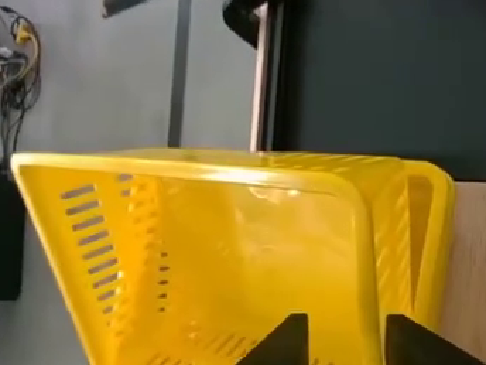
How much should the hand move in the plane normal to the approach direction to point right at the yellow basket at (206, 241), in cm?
Left: 6.3 centimetres and down: 2.1 centimetres
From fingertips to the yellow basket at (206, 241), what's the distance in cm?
About 14.8 centimetres
